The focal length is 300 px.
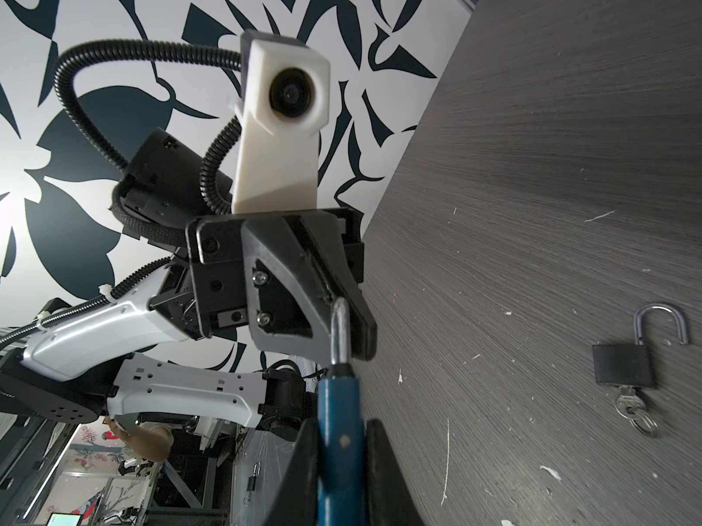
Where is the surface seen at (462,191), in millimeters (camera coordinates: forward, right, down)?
(449, 166, -100)

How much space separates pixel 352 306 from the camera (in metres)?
0.109

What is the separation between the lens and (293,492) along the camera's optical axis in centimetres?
6.3

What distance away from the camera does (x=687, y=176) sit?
0.239 metres

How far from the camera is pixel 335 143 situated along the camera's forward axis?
0.669 metres

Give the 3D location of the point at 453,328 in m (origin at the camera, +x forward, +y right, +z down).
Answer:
(0.379, 0.129, 0.079)

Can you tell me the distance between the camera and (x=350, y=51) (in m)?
0.615

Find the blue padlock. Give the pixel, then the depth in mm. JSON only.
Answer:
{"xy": [341, 437], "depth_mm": 76}

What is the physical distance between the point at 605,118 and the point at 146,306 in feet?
1.574

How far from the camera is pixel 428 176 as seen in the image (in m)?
0.541

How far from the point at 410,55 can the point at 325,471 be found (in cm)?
75.9

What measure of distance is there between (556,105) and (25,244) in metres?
0.903

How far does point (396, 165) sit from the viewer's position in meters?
0.728

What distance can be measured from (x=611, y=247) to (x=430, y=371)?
8.92 inches

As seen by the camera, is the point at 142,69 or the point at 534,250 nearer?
the point at 534,250

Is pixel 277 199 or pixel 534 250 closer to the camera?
pixel 277 199

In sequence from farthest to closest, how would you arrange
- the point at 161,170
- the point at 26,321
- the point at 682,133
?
the point at 26,321 → the point at 682,133 → the point at 161,170

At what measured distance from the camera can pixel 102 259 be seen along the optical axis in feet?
1.950
